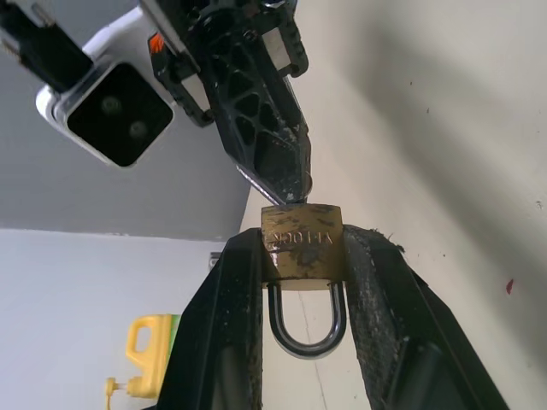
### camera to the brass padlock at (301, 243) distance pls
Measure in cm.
9.3 centimetres

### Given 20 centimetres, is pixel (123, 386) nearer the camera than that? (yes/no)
No

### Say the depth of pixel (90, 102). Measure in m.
0.142 metres

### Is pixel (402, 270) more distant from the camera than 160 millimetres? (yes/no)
No

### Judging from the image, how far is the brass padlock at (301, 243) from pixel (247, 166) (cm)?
3.1 centimetres

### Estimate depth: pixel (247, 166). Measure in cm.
10.6 centimetres

